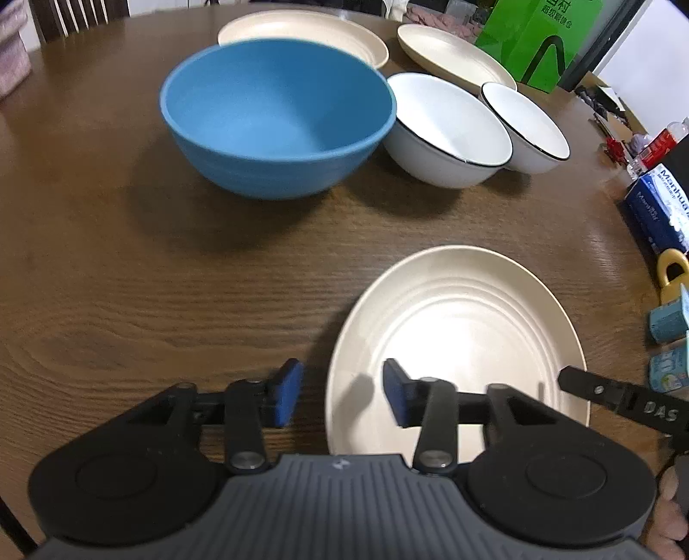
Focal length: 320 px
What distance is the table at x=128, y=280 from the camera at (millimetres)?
171
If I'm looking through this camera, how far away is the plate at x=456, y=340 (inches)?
7.7
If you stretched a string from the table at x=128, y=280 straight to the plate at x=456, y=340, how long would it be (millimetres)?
212
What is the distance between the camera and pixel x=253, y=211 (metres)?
0.209
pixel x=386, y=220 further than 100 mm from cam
yes
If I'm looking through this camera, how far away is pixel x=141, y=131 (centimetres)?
21.8
